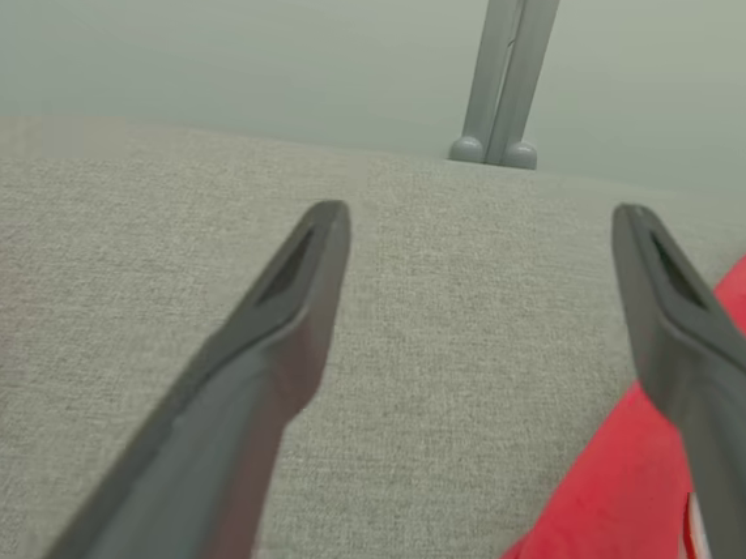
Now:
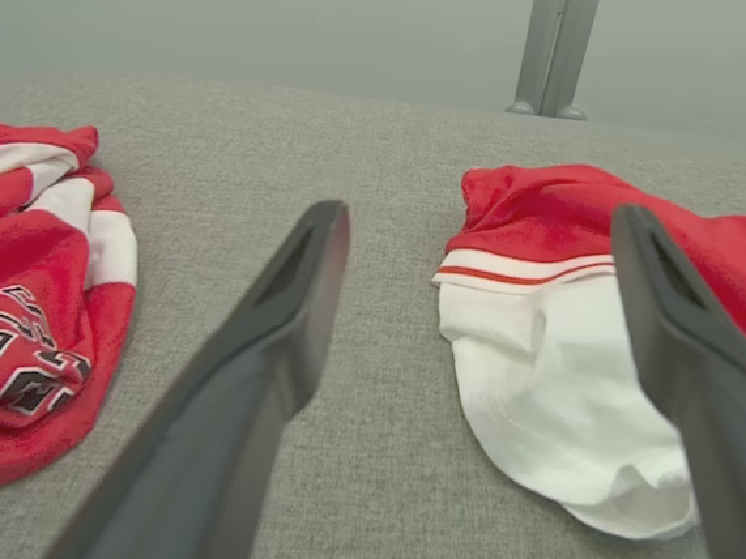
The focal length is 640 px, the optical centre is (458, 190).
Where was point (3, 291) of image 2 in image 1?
out of view
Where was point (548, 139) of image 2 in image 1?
[490, 197]
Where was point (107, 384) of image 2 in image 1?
out of view
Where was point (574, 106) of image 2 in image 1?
[524, 142]
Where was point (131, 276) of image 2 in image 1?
out of view
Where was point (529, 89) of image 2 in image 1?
[477, 123]
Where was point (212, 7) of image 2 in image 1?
[133, 29]
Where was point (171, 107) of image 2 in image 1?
[55, 159]
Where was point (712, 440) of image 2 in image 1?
on the gripper
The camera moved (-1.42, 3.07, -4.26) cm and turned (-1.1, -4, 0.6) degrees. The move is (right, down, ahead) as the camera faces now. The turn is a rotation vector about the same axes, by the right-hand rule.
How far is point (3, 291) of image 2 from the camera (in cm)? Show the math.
Match in image 1: out of view, so can't triangulate
Depth: about 20.8 cm
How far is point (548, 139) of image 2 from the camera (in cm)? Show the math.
Match in image 1: (490, 197)
Lens distortion: small
With the camera's turn undone = (490, 197) rotated by (1.1, 4, -0.6) degrees = (535, 184)
Parallax in y = 184 - 139 = 45 px
Pixels from centre = 184 - 190 = -6 px
Depth = (focal length * move down - pixels from centre * move ahead) / parallax = (640 * 3.07 - (-6) * (-4.26)) / 45 = (1964.8 - 25.56) / 45 = 1939.24 / 45 = 43.1 cm
